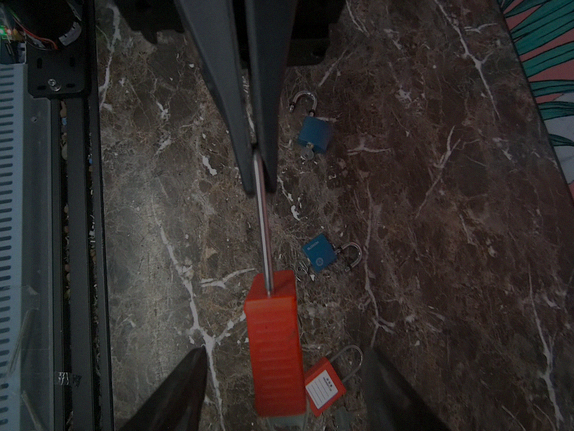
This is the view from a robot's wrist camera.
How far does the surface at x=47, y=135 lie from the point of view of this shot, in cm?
31.4 centimeters
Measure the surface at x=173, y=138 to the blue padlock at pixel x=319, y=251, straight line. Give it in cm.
24.9 centimeters
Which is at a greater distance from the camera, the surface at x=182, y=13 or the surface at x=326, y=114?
the surface at x=326, y=114
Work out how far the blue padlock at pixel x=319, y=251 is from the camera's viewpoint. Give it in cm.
32.0 centimeters
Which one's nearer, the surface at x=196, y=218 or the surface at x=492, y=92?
the surface at x=196, y=218
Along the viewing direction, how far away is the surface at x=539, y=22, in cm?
45.5 centimeters
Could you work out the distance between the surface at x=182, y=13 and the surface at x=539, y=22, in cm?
66.6 centimeters
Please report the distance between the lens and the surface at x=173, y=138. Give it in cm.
34.0 centimeters
